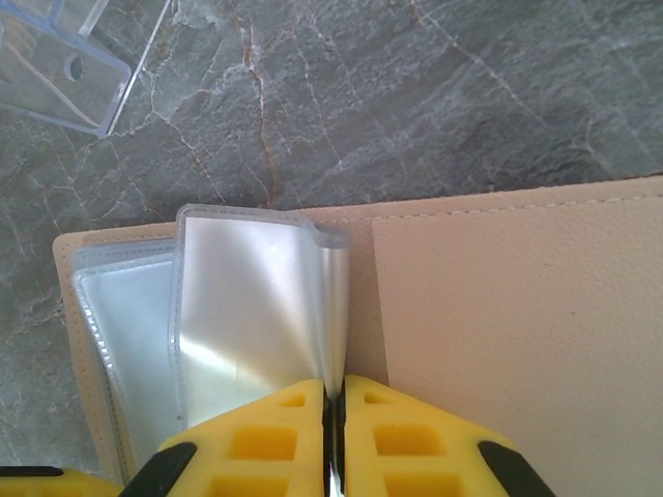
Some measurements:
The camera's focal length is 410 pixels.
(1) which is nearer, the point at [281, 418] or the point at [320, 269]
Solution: The point at [281, 418].
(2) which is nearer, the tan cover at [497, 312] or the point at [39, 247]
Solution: The tan cover at [497, 312].
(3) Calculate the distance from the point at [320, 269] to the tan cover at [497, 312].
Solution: 3.9 cm.
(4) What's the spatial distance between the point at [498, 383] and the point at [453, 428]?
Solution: 2.3 cm.
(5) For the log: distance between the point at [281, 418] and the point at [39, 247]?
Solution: 11.4 cm.
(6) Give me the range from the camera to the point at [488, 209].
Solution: 8.1 cm.
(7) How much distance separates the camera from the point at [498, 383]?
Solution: 8.5 cm.
